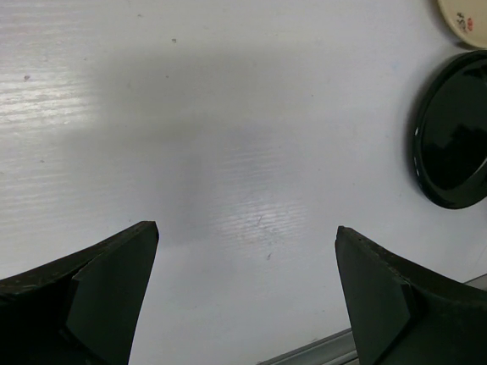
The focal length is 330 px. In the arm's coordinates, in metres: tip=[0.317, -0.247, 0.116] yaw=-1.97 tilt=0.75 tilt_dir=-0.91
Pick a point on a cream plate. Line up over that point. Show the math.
Cream plate: pixel (486, 17)
Spot straight below the gripper: (191, 186)
Offset right in the picture ~ 0.276 m
Offset up in the picture ~ 0.137 m
Picture right, in the arm's axes = (cos(yaw), sin(yaw)) = (cos(-1.97), sin(-1.97)) = (-0.389, -0.921)
Picture up, in the arm's axes = (-sin(yaw), cos(yaw)) = (0.921, -0.389)
Move = offset right * picture right + offset up * picture up = 0.276 * (-0.389, -0.921) + 0.137 * (0.921, -0.389) = (0.019, -0.307) m
Target = tip + move = (0.317, -0.247) + (0.019, -0.307) = (0.336, -0.554) m
Distance to move = sqrt(0.019**2 + (-0.307)**2) = 0.308 m
Lined up to begin with (within 0.02 m)? 0.308 >= 0.02, so no
